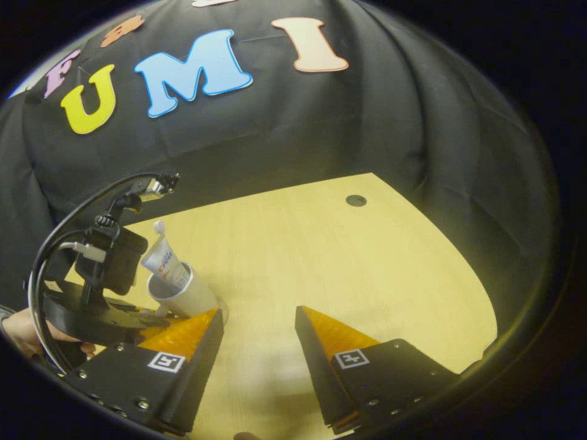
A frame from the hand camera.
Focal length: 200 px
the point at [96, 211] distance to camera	20.7 inches
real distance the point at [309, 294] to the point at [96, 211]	36.2 inches
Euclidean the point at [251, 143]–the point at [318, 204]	11.2 inches
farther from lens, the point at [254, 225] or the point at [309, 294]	the point at [254, 225]
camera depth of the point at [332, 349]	3.3 inches
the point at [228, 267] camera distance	14.3 inches
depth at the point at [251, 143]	21.3 inches
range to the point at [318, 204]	20.3 inches
